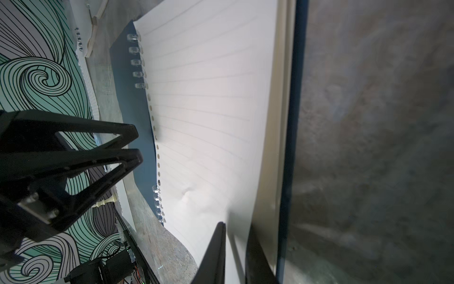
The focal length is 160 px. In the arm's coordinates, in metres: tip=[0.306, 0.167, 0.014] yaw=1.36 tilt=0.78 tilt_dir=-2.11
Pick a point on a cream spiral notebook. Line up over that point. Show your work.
Cream spiral notebook: pixel (208, 43)
Going straight down, the gripper lands at: (236, 227)
Error right in the image ≈ -0.018 m
Error up in the image ≈ 0.098 m
Image right, in the arm's axes = (cos(yaw), sin(yaw)) = (cos(1.36), sin(1.36)) = (0.209, 0.978)
Image up, in the arm's axes = (-sin(yaw), cos(yaw)) = (-0.978, 0.209)
Move = error right * image right + error up * image up = -0.018 * (0.209, 0.978) + 0.098 * (-0.978, 0.209) = (-0.100, 0.003) m
Target = tip + move = (0.306, 0.167) + (-0.100, 0.003) = (0.206, 0.170) m
Distance to move = sqrt((-0.100)^2 + 0.003^2) = 0.100 m
Lined up already (within 0.02 m)? 0.100 >= 0.02, so no
